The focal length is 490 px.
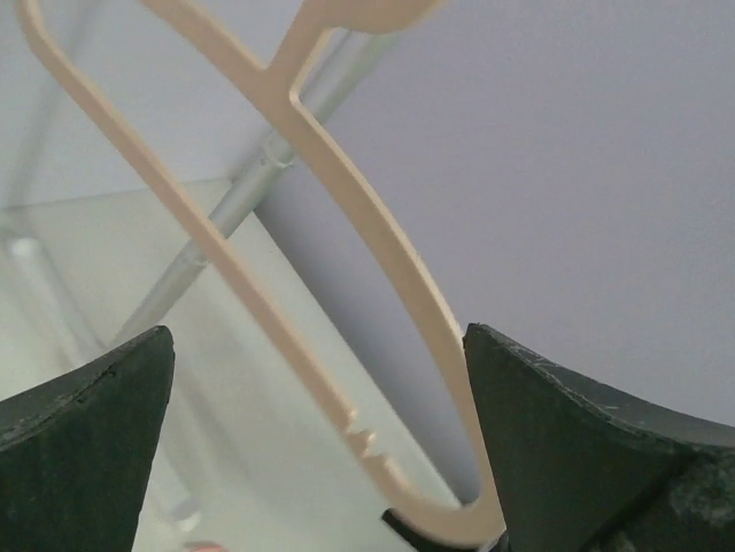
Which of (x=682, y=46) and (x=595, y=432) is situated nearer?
(x=595, y=432)

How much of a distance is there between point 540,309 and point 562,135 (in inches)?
9.33

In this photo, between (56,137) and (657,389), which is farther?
(657,389)

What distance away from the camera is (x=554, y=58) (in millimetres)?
631

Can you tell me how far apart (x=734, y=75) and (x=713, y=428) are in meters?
0.63

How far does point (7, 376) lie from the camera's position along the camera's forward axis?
0.47 m

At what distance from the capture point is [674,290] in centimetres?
63.4

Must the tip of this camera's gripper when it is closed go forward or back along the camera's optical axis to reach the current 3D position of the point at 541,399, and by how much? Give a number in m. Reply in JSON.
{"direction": "back", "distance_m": 0.047}

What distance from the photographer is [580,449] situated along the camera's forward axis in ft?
0.28

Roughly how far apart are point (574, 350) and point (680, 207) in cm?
22.3

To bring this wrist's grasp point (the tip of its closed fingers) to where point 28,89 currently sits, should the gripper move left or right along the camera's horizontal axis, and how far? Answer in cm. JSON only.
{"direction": "left", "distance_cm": 31.0}

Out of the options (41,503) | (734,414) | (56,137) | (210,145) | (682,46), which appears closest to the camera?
(41,503)

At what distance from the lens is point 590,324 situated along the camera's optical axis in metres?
0.69

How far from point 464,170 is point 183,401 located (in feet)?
1.61

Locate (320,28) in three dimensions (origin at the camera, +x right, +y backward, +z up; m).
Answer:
(-0.020, -0.203, 0.103)

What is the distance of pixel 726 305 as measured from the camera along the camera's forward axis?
2.011 feet

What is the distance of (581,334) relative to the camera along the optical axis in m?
0.70

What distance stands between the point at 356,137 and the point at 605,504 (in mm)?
755

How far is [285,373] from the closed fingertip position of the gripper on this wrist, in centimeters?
58.8

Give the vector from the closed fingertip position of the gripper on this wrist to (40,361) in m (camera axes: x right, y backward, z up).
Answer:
(-0.335, -0.348, -0.073)

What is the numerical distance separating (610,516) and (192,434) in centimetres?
56.8

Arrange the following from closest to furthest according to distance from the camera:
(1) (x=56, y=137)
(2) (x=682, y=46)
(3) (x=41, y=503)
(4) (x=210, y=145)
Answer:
(3) (x=41, y=503) < (1) (x=56, y=137) < (2) (x=682, y=46) < (4) (x=210, y=145)

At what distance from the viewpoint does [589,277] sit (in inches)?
26.59

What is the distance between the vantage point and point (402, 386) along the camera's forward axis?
2.816 ft

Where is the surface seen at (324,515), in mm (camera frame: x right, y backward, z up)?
(-56, -627, -308)

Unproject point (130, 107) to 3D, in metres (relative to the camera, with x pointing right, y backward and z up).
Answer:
(-0.279, -0.555, 0.198)

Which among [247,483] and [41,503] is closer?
[41,503]
